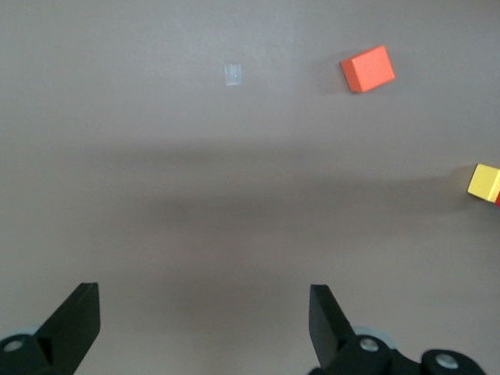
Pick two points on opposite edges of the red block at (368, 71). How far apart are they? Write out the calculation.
Physical span ≈ 5.0 cm
Opposite edges: (361, 53), (374, 86)
Span in pixels = √((374 − 361)² + (86 − 53)²) = 35 px
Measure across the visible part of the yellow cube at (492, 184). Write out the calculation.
Physical span ≈ 4.8 cm
Opposite edges: (487, 199), (499, 169)
Span in pixels = √((499 − 487)² + (199 − 169)²) = 32 px
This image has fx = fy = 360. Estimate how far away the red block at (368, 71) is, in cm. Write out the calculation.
Depth = focal length × physical span / span in pixels = 360 × 5.0 / 35 = 51.4 cm
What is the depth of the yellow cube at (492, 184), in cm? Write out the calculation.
Depth = focal length × physical span / span in pixels = 360 × 4.8 / 32 = 54.0 cm
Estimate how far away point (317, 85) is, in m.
0.536
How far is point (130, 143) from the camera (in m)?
0.547
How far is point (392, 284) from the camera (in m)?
0.601
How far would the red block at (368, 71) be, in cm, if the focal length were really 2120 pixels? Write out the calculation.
Depth = focal length × physical span / span in pixels = 2120 × 5.0 / 35 = 302.9 cm
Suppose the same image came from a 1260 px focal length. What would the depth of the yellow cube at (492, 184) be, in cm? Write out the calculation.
Depth = focal length × physical span / span in pixels = 1260 × 4.8 / 32 = 189.0 cm
